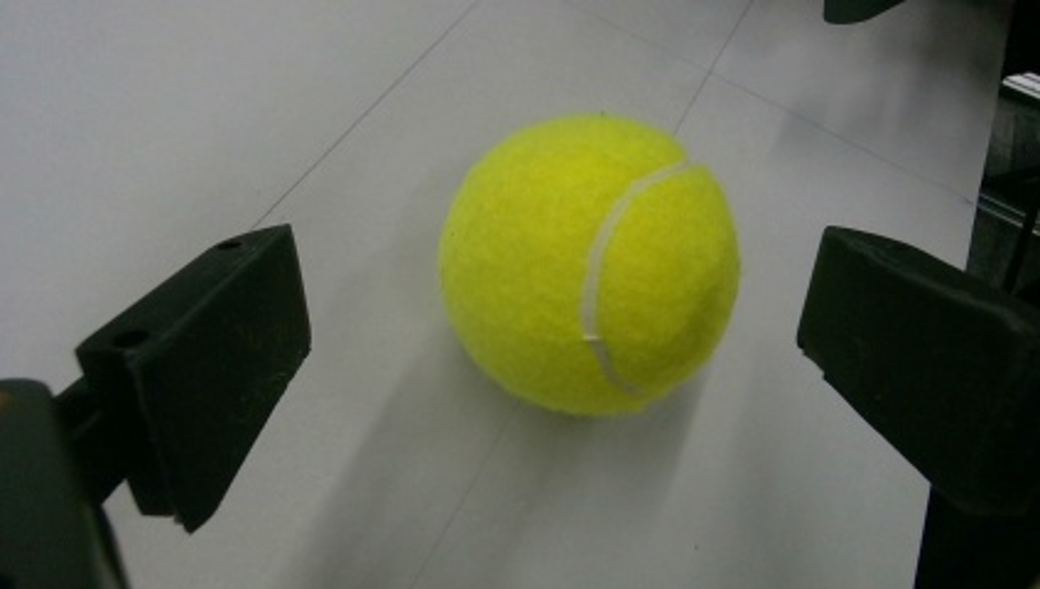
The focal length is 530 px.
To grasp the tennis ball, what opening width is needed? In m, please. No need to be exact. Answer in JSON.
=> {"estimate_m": 0.06}
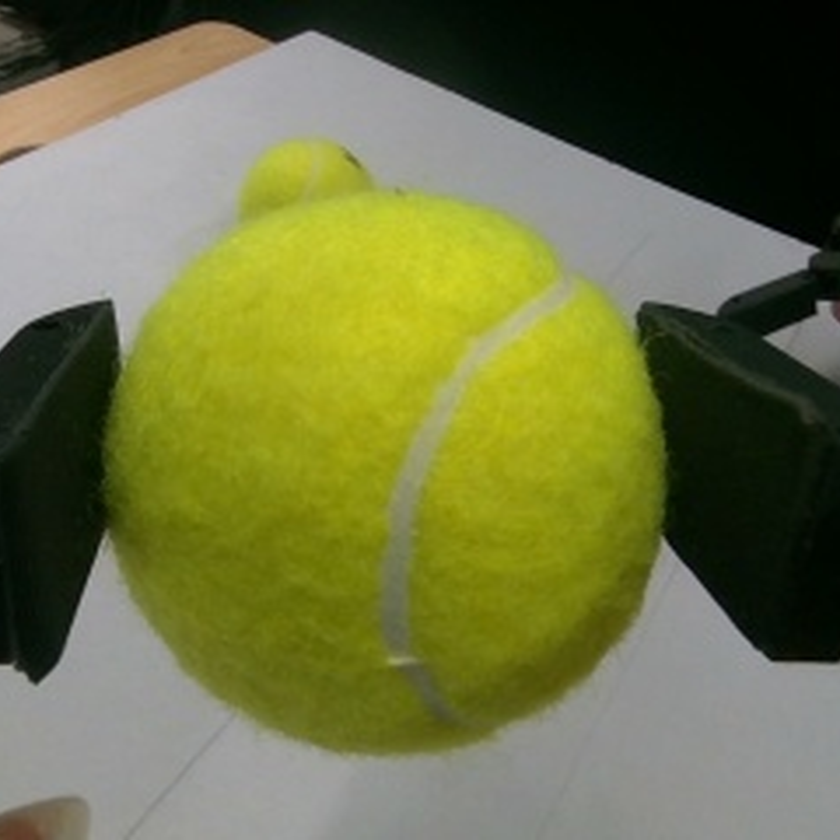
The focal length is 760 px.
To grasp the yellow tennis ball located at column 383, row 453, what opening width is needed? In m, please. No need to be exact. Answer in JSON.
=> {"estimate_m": 0.05}
